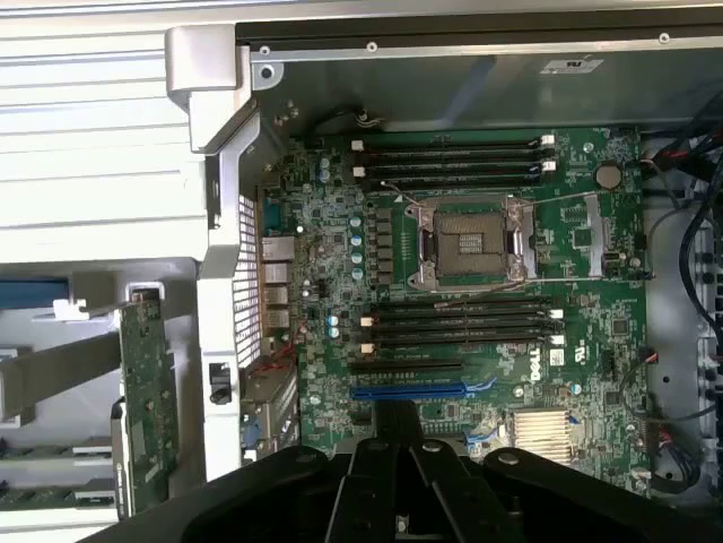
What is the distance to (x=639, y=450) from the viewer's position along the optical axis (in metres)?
0.358

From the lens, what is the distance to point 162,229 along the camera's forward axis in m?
0.380

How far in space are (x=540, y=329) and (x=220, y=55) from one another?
0.295 m

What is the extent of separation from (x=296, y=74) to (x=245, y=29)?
0.118 feet

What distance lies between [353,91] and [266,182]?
10.2 centimetres

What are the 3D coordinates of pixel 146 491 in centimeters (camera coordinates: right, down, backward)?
(-15.4, 15.4, -31.6)

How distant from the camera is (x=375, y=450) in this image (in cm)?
10.6

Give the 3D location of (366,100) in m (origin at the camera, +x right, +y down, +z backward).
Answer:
(0.004, -0.115, -0.288)

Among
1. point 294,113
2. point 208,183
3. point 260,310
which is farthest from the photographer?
point 260,310

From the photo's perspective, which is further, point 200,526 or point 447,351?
point 447,351

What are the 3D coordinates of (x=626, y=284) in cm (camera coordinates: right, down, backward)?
(21.5, 0.6, -35.7)

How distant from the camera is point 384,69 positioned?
243 millimetres

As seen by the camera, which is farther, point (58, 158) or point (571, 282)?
point (58, 158)

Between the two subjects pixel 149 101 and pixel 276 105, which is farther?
pixel 149 101

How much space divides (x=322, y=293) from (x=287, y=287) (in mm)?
28

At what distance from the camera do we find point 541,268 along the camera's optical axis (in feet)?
1.170

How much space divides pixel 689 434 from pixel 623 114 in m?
0.263

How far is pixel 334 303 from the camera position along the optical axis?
0.359 m

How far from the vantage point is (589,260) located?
1.167ft

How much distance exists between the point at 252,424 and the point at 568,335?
0.257 m

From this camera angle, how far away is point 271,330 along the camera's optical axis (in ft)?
1.131

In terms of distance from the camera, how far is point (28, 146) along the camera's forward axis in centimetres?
38.1

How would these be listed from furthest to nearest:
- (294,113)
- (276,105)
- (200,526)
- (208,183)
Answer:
(294,113), (276,105), (208,183), (200,526)
